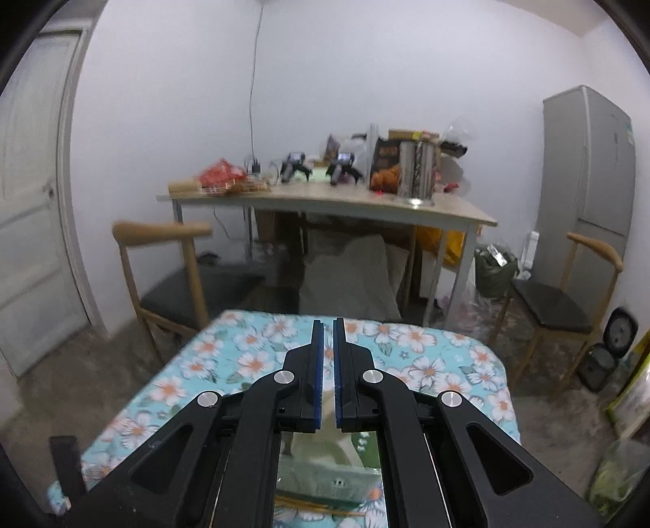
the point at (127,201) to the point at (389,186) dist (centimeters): 144.7
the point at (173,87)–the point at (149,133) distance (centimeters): 39.5
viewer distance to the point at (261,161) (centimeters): 208.8
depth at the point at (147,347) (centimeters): 101.1
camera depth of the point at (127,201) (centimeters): 108.4
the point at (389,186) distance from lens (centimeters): 79.7
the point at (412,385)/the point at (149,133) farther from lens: point at (149,133)
